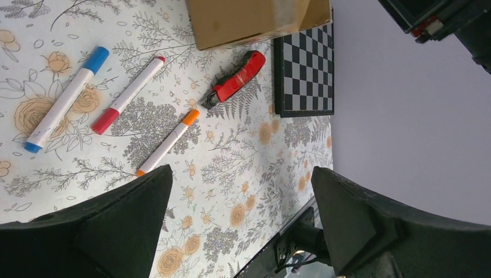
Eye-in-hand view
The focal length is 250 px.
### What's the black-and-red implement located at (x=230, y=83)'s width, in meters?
~0.031 meters

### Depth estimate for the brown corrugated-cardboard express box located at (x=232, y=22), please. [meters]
~0.312 meters

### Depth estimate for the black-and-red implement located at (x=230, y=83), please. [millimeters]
~400 millimeters

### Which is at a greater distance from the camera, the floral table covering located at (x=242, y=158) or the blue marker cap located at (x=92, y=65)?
the floral table covering

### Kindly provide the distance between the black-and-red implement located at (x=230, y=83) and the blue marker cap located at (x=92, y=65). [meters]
~0.199 meters

